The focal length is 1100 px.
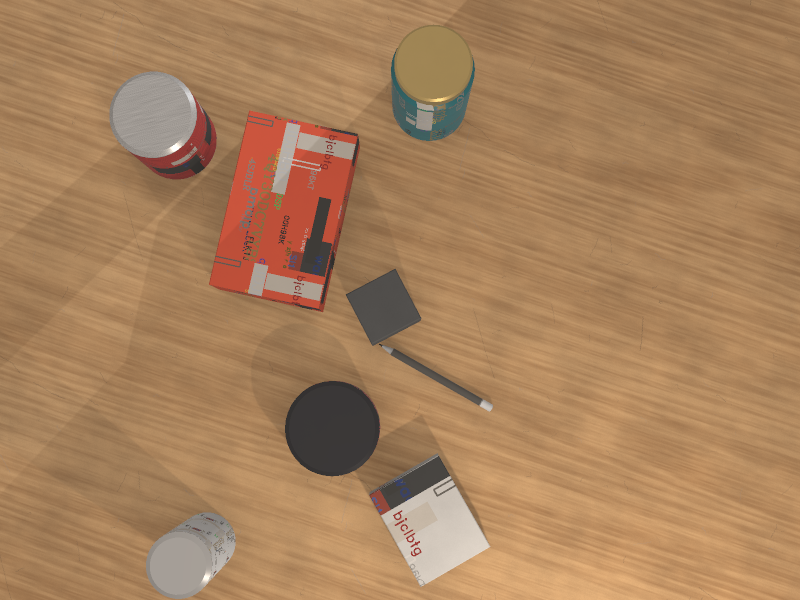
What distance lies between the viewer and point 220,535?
0.941m

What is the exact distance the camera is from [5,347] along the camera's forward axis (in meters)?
1.017

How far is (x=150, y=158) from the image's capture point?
926 mm

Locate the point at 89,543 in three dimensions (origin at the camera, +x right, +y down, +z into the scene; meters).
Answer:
(-0.285, 0.223, 1.005)

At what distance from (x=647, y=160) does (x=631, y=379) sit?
0.206m

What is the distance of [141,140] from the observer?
3.017 ft

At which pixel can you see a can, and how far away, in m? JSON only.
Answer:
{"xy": [190, 555], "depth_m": 0.872}

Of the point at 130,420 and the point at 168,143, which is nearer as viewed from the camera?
the point at 168,143

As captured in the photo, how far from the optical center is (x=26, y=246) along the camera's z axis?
1024 millimetres

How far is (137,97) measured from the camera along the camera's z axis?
0.922 metres

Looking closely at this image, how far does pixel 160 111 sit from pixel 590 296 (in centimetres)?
42.1

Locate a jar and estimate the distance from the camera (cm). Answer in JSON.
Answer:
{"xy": [431, 82], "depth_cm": 89.0}

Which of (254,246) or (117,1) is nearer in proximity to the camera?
(254,246)

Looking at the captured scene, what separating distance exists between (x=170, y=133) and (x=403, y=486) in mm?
369

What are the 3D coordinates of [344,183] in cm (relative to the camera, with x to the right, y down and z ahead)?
(-4.9, -10.3, 97.0)

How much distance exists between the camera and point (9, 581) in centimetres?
100.2

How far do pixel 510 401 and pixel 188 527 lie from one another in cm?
31.3

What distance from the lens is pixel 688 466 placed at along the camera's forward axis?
3.313ft
